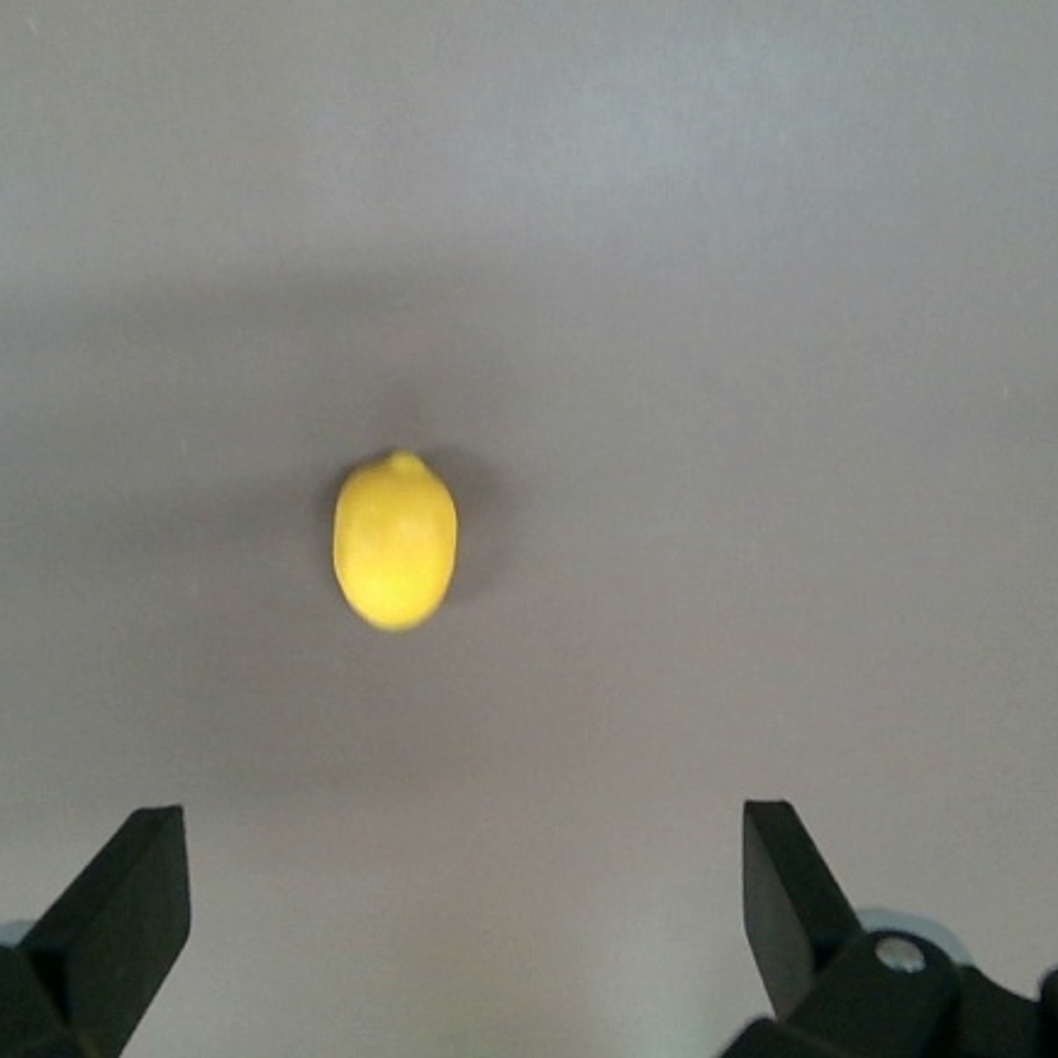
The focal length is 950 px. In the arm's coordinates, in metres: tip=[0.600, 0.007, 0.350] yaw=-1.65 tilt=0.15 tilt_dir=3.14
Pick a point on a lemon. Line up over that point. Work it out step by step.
Lemon: at (393, 527)
Where the gripper would land: (493, 412)
Offset right in the picture ≈ -0.049 m
Offset up in the picture ≈ -0.045 m
Picture right, in the arm's axes = (cos(yaw), sin(yaw)) = (cos(-1.65), sin(-1.65)) = (-0.079, -0.997)
Picture up, in the arm's axes = (-sin(yaw), cos(yaw)) = (0.997, -0.079)
Move = offset right · picture right + offset up · picture up = -0.049 · (-0.079, -0.997) + (-0.045) · (0.997, -0.079) = (-0.041, 0.052) m
New position = tip + move = (0.600, 0.007) + (-0.041, 0.052) = (0.559, 0.059) m
Length of the move = √((-0.041)² + 0.052²) = 0.066 m
Lined up before moving (within 0.02 m)? 0.066 ≥ 0.02, so no
